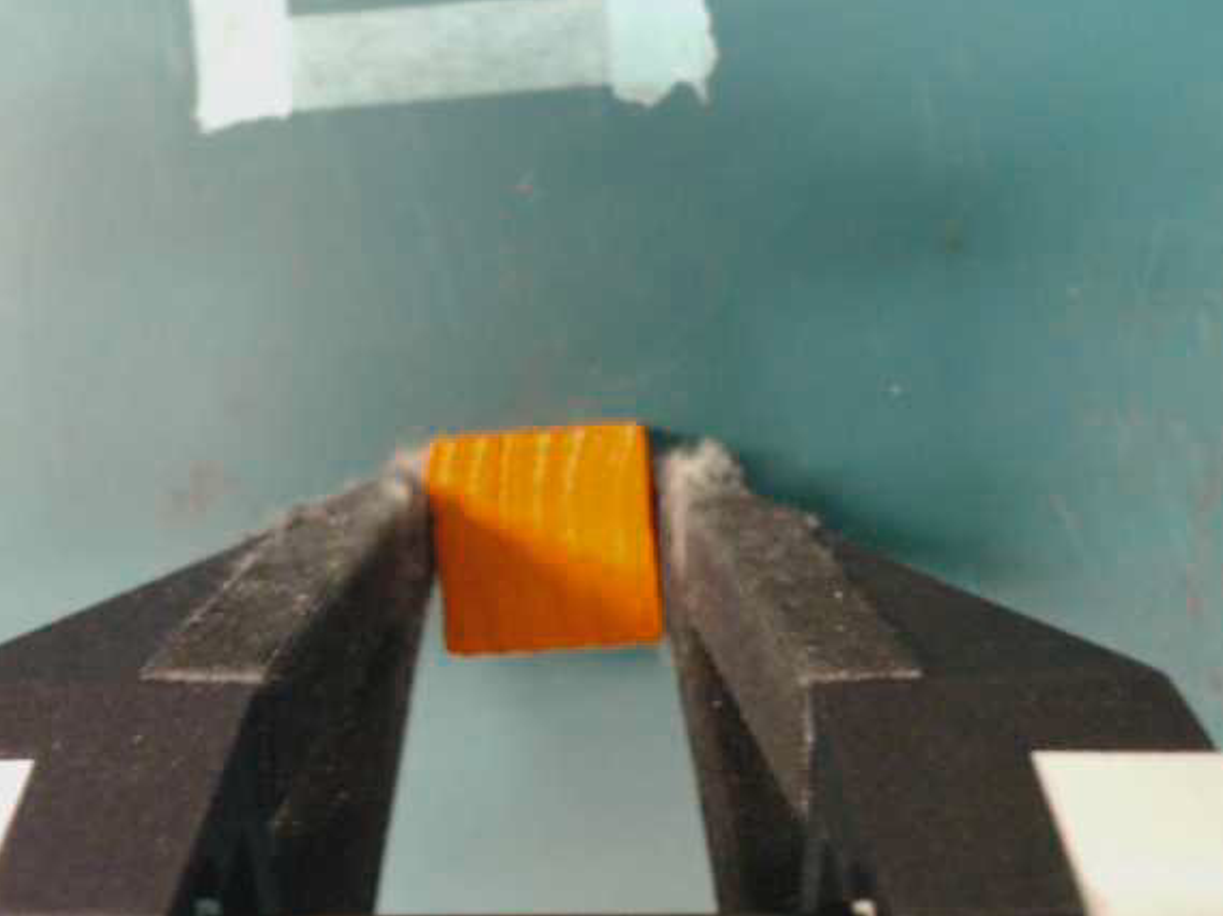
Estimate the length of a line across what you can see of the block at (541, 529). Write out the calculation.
Actual span ≈ 2.7 cm
Edge pixels: (534, 428), (551, 651)
Apparent span = √((551 - 534)² + (651 - 428)²) = 224 px
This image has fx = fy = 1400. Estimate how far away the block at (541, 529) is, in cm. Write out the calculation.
Distance from the camera = focal length · actual span / apparent span = 1400 · 2.7 / 224 = 16.9 cm
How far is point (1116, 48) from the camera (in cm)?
17.4
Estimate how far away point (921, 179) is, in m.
0.174
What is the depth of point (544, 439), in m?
0.172
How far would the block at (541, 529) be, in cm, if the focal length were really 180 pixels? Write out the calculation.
Distance from the camera = focal length · actual span / apparent span = 180 · 2.7 / 224 = 2.2 cm
